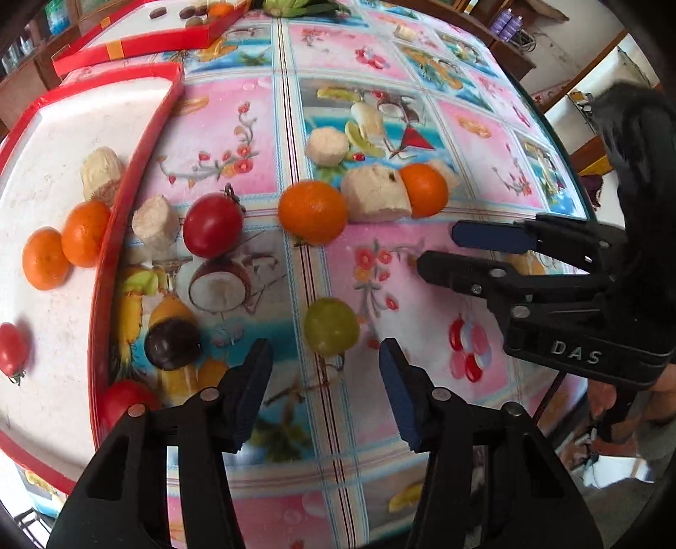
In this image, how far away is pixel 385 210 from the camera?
0.413 ft

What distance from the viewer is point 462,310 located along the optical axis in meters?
0.155

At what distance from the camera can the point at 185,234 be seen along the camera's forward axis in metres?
0.111

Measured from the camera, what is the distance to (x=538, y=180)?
0.232m

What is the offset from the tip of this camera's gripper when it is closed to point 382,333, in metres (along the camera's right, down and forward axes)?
(0.032, -0.003, 0.009)

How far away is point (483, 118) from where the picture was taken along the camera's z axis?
231mm

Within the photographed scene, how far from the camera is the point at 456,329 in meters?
0.150

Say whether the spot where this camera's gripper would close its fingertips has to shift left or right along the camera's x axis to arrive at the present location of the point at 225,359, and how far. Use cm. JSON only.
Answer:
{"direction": "left", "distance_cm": 5.0}

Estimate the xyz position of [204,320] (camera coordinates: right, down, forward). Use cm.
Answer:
(-6.2, 2.2, 12.3)

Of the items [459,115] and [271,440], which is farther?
[459,115]

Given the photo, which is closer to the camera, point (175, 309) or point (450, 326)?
point (175, 309)

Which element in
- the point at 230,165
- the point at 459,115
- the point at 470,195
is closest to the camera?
the point at 230,165

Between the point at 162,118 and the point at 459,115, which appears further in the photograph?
the point at 459,115

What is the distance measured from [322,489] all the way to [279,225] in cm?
15.2

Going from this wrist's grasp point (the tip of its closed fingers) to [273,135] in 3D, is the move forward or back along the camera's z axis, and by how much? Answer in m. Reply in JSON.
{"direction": "forward", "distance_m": 0.028}

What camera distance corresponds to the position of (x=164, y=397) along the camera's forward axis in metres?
0.107

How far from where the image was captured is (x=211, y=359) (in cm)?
11.8

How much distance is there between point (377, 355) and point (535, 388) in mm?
156

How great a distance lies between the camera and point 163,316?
118 millimetres

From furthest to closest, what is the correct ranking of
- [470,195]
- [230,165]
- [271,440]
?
[470,195], [230,165], [271,440]

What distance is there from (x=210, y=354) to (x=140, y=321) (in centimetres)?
4.5

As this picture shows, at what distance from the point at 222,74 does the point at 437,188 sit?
0.205 meters

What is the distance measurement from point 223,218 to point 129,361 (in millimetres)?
95

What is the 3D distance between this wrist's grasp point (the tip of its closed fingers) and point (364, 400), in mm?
38

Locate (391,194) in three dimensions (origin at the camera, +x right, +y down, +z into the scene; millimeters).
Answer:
(33, -41, 124)

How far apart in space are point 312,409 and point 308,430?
0.039 feet

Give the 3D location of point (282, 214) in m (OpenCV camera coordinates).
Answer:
(-0.021, -0.030, 0.122)
